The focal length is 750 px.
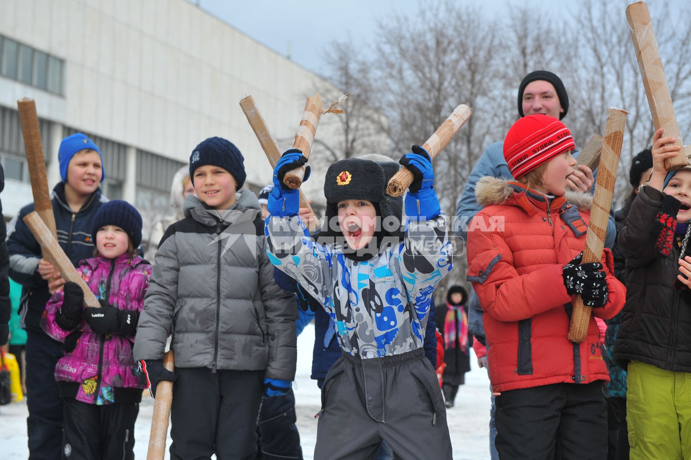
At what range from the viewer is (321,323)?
371 centimetres

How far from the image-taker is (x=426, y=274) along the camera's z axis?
3.05 meters

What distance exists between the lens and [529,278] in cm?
308

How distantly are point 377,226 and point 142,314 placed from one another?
1.37m

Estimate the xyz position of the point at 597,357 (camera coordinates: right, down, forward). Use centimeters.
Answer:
(107, 54, 316)

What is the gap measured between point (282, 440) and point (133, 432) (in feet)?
2.84

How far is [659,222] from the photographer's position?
333 cm

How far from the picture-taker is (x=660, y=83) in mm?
3217

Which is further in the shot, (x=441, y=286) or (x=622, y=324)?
(x=441, y=286)

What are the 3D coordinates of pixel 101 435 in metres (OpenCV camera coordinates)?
(-1.36, 1.15, 4.20)

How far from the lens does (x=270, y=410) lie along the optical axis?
4.51 meters

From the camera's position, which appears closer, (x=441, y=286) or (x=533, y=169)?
(x=533, y=169)

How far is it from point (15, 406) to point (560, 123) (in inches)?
316

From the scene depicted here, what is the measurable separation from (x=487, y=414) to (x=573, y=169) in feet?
20.9

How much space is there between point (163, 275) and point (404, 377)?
1.47 metres

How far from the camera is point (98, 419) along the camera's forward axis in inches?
164

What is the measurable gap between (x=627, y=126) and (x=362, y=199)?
48.7ft

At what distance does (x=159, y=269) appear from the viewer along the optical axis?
154 inches

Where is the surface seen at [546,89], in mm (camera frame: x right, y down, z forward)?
(1132, -792, 4224)

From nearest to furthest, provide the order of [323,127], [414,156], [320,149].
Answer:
[414,156] → [320,149] → [323,127]

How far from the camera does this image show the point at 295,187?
10.5 ft

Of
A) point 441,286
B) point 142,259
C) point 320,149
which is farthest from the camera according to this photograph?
point 320,149
